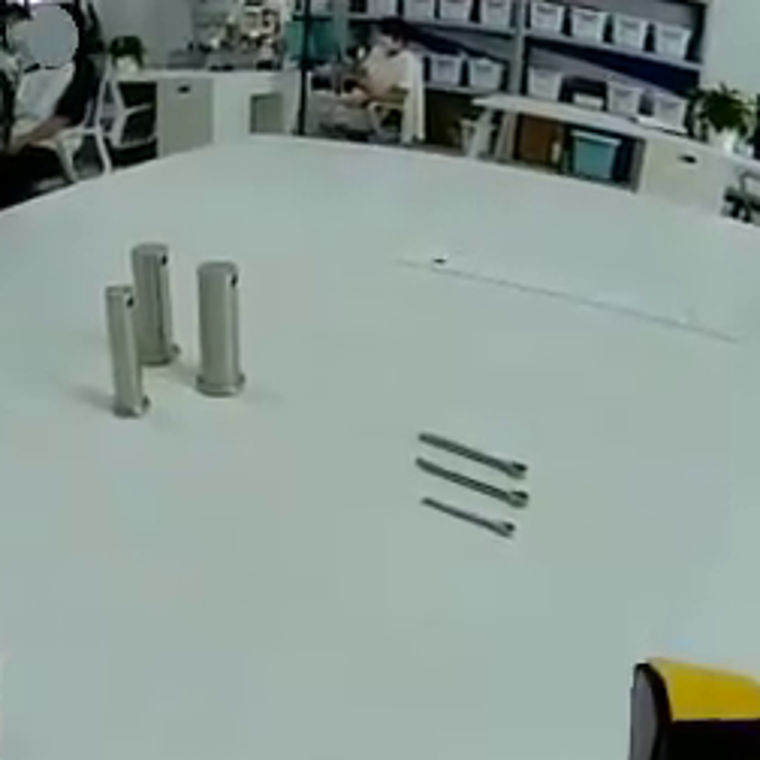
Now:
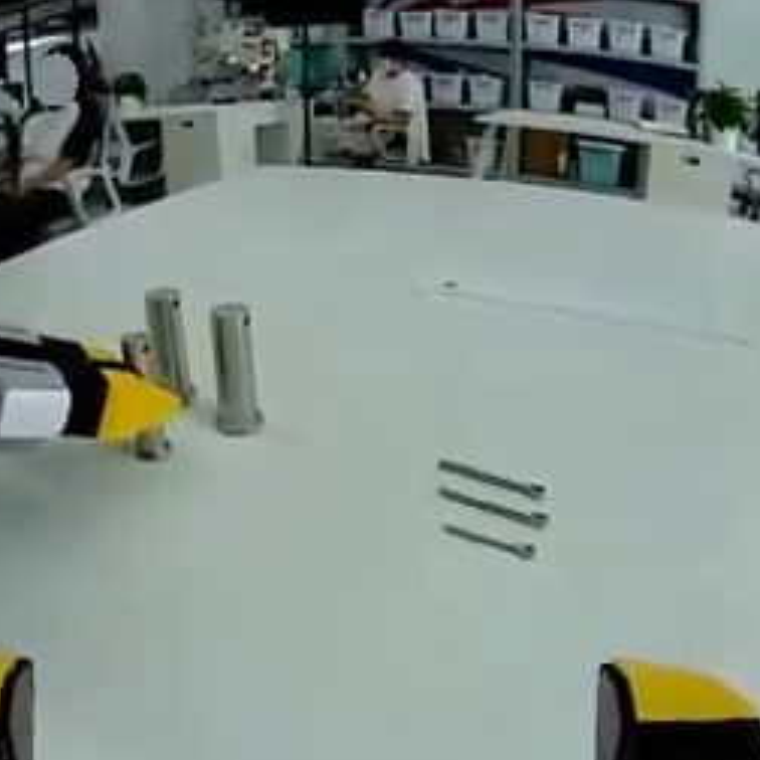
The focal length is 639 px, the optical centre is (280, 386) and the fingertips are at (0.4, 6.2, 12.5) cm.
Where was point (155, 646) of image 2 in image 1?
[126, 606]
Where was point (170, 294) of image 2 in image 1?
[158, 249]
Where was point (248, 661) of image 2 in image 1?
[220, 626]
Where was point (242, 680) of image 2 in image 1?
[214, 644]
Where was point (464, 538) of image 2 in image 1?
[442, 512]
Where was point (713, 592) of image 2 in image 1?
[693, 584]
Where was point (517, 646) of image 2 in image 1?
[495, 626]
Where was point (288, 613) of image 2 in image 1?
[262, 578]
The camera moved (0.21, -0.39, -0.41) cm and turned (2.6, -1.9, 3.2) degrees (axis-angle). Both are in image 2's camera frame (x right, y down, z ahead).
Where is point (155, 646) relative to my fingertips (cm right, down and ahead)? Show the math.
Same point in image 1: (126, 606)
Lens distortion: too large to triangulate
Estimated depth ≈ 20.3 cm
Right of the camera ≈ -4.3 cm
Down from the camera ≈ 8.9 cm
From the fingertips = (right, down, depth) - fingertips = (-4.3, 8.9, 20.3) - (0.4, 6.2, 12.5) = (-4.7, 2.7, 7.8) cm
If I closed now, would that point be between the fingertips? no
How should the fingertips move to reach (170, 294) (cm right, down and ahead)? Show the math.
Same point in image 1: (158, 249)
Lens distortion: small
Without the rotation = (158, 249) rotated by (-2.6, 1.9, -3.2) degrees = (174, 286)
Shift in y = 286 - 294 = -8 px, too small to triangulate
Estimated depth ≈ 33.4 cm
Right of the camera = (x - centre x) · depth / focal length = (170 - 280) · 33.4 / 639 = -5.7 cm
Down from the camera = (y - centre y) · depth / focal length = (294 - 386) · 33.4 / 639 = -4.8 cm
From the fingertips = (right, down, depth) - fingertips = (-5.7, -4.8, 33.4) - (0.4, 6.2, 12.5) = (-6.1, -11.0, 20.9) cm
If I closed now, would that point be between the fingertips? no
